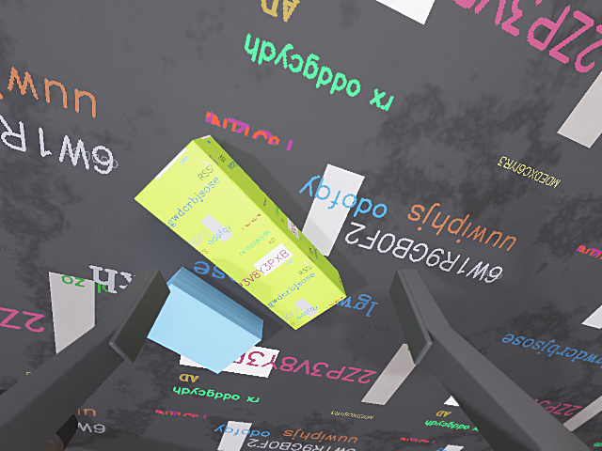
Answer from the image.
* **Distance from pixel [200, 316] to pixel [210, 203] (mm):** 85
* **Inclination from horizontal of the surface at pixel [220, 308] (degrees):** 89
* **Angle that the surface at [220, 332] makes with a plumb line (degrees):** 90
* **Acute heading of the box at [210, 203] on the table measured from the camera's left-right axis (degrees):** 51
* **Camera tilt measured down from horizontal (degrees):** 64
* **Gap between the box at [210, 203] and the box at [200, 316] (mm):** 30
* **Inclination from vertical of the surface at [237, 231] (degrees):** 90
